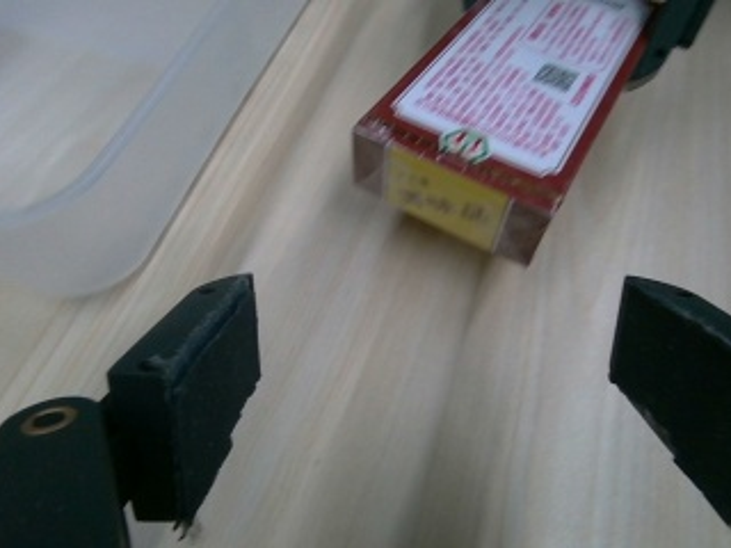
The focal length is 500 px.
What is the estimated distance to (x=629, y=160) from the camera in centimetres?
19.5

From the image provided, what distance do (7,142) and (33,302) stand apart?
7.2 cm

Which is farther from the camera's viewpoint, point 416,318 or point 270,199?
point 270,199

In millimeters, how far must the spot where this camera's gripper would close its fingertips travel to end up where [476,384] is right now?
47

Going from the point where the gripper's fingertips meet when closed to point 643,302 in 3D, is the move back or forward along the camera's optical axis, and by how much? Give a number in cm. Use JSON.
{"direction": "back", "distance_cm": 2.7}

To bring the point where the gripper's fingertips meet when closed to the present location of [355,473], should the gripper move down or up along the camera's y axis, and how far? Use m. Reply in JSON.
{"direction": "down", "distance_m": 0.047}

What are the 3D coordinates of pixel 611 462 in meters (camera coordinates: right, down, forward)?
(0.070, 0.054, 0.136)

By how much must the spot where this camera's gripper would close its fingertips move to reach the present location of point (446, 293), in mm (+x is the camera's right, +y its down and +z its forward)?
(11, -1, 50)

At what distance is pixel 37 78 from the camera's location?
0.677 ft

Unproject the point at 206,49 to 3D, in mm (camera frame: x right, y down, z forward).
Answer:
(-47, -67, 149)

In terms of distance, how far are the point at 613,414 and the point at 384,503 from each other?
7.2 centimetres

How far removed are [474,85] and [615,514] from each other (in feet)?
0.416

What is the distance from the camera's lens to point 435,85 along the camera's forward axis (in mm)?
144

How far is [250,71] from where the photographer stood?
0.190 metres

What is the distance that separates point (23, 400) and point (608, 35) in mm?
211

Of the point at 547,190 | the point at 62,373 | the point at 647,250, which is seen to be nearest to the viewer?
the point at 547,190

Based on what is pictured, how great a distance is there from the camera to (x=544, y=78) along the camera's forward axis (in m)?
0.147

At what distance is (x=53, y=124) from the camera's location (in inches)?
7.67

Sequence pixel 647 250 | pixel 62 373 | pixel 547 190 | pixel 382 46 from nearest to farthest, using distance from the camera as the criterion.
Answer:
pixel 547 190
pixel 62 373
pixel 647 250
pixel 382 46

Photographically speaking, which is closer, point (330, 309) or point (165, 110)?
point (165, 110)

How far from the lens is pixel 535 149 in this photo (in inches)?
5.15

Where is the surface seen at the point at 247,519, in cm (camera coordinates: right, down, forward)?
(-3.0, 6.3, 12.9)

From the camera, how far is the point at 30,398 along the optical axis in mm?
144

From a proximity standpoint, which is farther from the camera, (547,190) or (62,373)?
(62,373)

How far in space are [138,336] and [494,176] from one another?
114mm

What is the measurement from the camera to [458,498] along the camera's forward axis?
0.432 feet

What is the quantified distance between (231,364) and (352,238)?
0.095 meters
